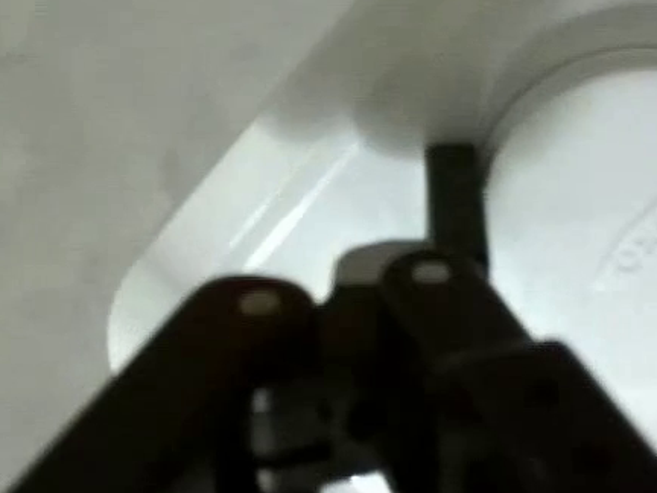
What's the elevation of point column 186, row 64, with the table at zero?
About 0.0 cm
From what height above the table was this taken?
About 38.8 cm
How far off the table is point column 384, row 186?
About 23.0 cm
